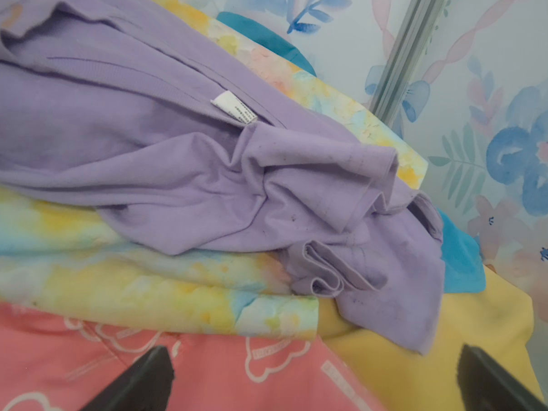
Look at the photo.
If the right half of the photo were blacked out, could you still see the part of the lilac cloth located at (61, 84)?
Yes
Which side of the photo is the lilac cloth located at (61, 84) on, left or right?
Left
